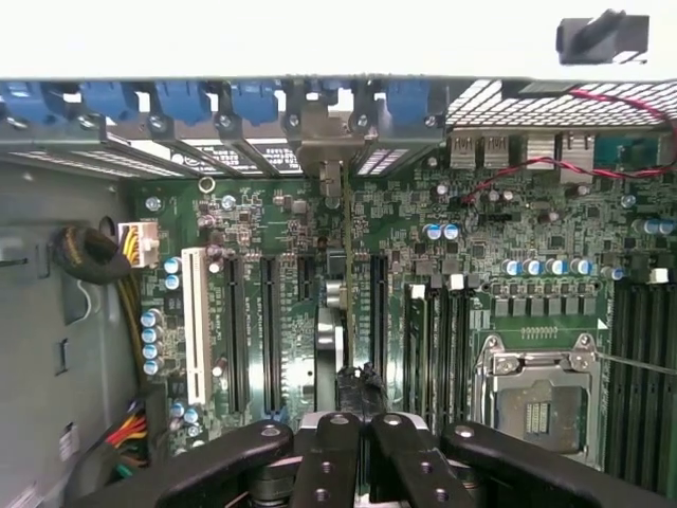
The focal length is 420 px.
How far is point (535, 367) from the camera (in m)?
0.242
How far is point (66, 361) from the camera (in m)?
0.182
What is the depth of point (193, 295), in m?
0.227
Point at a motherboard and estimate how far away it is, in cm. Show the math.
Location: (488, 296)
Opposite edges: (143, 315), (669, 315)
Apparent span = 669 - 143 = 526 px
Physical span ≈ 30.3 cm
Depth = focal length × physical span / apparent span = 420 × 30.3 / 526 = 24.2 cm
